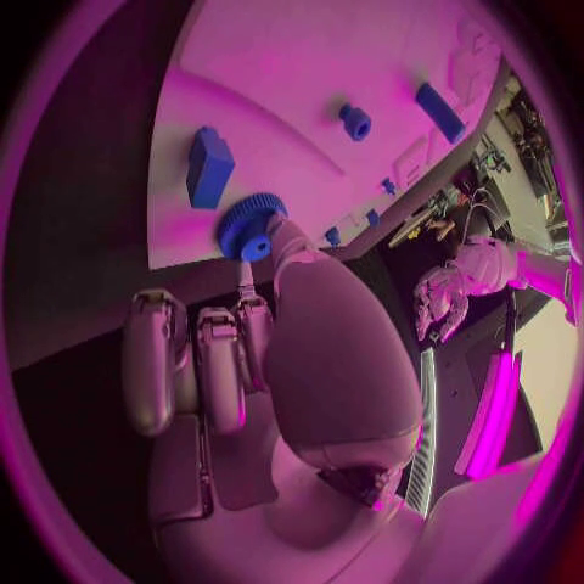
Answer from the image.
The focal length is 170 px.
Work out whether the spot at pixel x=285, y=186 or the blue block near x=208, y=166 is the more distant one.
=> The spot at pixel x=285, y=186
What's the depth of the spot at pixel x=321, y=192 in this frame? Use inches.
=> ~5.8 in
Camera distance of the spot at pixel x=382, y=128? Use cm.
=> ~9.0 cm
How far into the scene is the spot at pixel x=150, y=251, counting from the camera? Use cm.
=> ~9.1 cm
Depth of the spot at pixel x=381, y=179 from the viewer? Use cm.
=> ~18.0 cm
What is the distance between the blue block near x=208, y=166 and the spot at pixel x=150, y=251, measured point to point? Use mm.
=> ~82 mm
